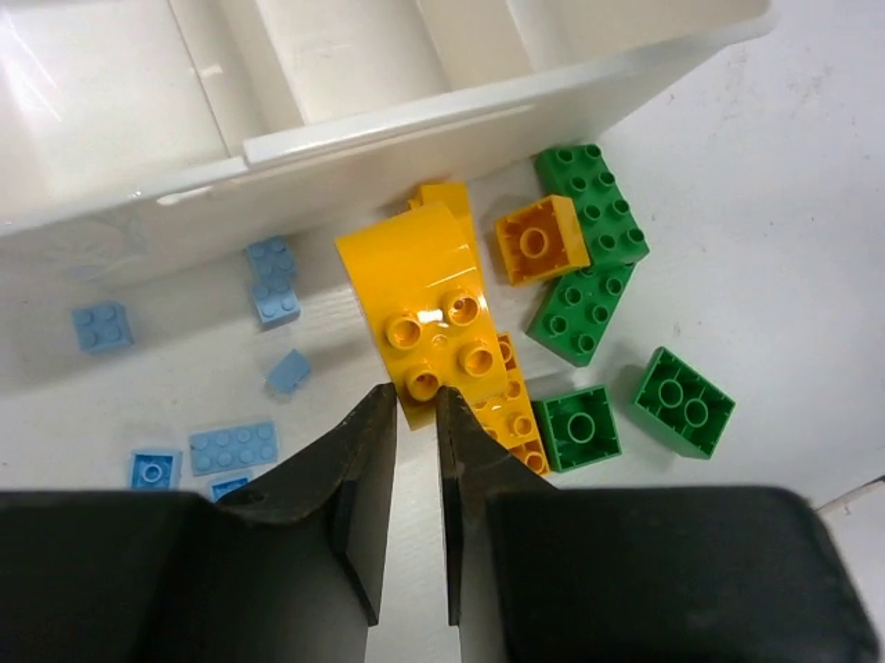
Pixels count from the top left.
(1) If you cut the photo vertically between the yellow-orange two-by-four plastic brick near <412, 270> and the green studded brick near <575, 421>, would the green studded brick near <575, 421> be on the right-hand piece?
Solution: yes
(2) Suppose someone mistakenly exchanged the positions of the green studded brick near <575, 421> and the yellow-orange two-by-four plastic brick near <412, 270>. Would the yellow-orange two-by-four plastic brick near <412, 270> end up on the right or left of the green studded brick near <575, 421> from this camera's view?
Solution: right
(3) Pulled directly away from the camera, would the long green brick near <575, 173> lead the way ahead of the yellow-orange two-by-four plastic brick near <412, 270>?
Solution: yes
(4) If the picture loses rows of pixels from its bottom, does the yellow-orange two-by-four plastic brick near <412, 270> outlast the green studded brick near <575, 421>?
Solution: yes
